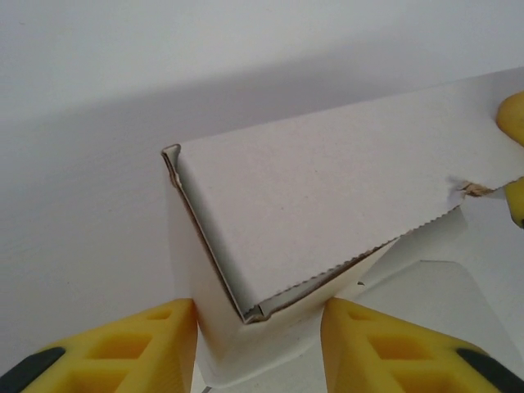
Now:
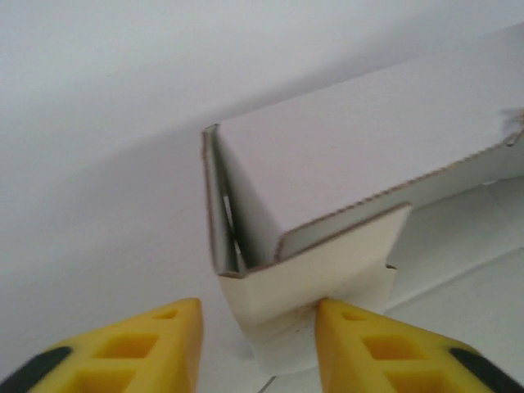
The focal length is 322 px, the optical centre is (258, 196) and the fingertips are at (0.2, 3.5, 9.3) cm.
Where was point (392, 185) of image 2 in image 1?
[362, 252]
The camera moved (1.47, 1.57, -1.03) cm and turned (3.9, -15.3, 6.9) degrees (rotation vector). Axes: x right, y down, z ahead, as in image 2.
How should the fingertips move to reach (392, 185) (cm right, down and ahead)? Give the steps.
In image 1: (362, 252)
Lens distortion: small
Without the rotation = (362, 252) rotated by (-3.9, 15.3, -6.9) degrees = (480, 264)
Shift in x = 480 − 392 = 88 px
Pixels from centre = 480 − 258 = 222 px
Depth = (focal length × move right − pixels from centre × move ahead) ÷ shift = (322 × 1.47 − 222 × (-1.03)) ÷ 88 = (473.34 − (-228.66)) ÷ 88 = 702 ÷ 88 = 8.0 cm
Right of the camera = (x − centre x) × depth ÷ focal length = (392 − 258) × 8.0 ÷ 322 = 3.3 cm
Down from the camera = (y − centre y) × depth ÷ focal length = (185 − 196) × 8.0 ÷ 322 = -0.3 cm
From the fingertips = (right, down, depth) − fingertips = (3.3, -0.3, 8.0) − (0.2, 3.5, 9.3) = (3.1, -3.8, -1.3) cm
If I closed now, would that point be between the fingertips? no
